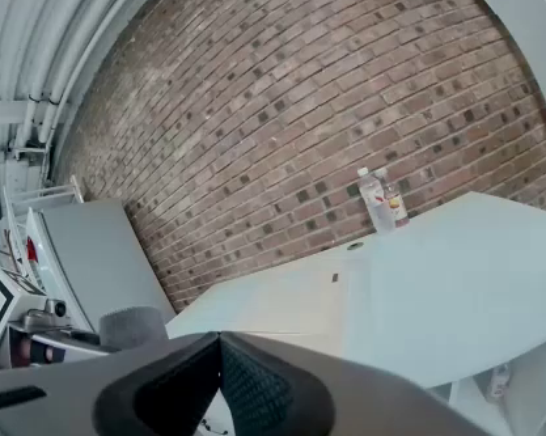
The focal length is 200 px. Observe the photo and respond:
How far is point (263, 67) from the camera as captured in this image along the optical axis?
0.728 metres

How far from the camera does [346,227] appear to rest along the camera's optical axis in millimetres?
779

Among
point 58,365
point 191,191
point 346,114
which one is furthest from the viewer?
point 191,191

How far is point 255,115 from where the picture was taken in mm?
783

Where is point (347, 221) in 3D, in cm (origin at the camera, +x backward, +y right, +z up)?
(-77.3, 28.8, -1.3)

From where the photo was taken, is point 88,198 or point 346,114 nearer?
point 346,114

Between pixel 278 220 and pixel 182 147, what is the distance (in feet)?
1.968

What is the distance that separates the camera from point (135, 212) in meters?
1.095

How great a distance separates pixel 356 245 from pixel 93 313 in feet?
3.905

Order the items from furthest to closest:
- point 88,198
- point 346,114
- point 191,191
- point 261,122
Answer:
point 88,198, point 191,191, point 261,122, point 346,114

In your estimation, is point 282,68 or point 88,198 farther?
point 88,198

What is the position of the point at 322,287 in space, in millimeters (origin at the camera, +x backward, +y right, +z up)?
(-533, 141, -186)

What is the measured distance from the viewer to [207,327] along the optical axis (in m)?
0.546

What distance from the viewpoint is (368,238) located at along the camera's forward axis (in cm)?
70.5

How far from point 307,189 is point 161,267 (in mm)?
1006

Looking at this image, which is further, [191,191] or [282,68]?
[191,191]

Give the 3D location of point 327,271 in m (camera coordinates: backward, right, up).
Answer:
(-0.611, 0.174, -0.163)

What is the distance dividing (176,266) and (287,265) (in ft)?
2.279

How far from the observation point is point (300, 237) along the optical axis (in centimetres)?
83.6

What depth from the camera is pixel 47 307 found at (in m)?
0.113

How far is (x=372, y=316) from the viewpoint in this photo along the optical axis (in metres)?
0.342

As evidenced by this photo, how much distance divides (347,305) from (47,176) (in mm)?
3089

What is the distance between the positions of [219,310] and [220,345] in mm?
644
